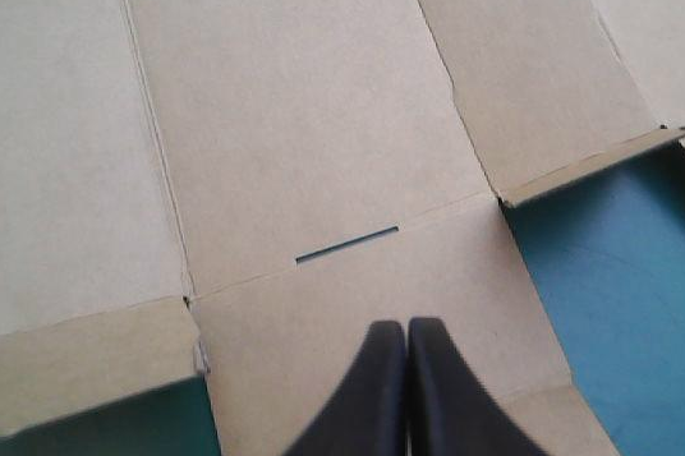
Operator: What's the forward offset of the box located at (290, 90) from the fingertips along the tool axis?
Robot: 277 mm
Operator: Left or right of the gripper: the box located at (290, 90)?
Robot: Left
